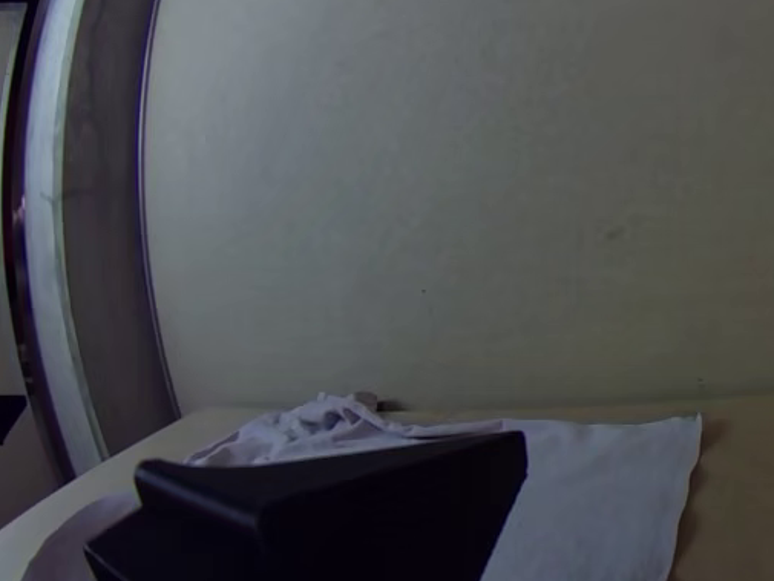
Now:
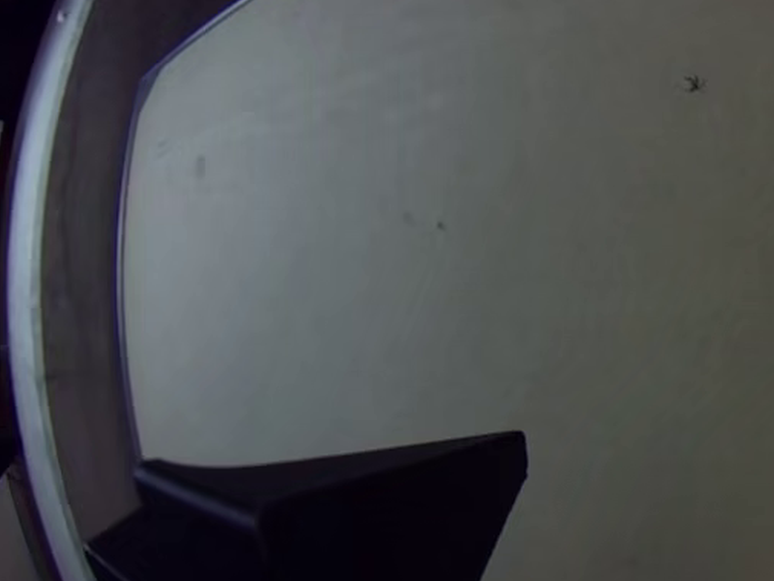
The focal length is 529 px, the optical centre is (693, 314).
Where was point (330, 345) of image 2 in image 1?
[350, 79]
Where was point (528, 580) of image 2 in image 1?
[512, 269]
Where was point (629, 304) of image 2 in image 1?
[623, 1]
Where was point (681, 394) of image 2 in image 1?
[665, 70]
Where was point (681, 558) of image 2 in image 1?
[661, 230]
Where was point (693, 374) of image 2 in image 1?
[677, 54]
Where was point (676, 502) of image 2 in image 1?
[658, 170]
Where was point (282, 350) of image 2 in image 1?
[303, 97]
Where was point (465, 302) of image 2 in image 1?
[479, 16]
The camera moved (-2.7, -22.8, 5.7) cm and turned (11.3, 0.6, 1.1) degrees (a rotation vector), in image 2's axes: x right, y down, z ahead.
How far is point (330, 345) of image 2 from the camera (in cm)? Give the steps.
Same point in image 1: (350, 79)
Lens distortion: too large to triangulate
Depth ≈ 52.5 cm
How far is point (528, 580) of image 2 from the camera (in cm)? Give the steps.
Same point in image 1: (512, 269)
Lens distortion: too large to triangulate
Depth ≈ 51.1 cm
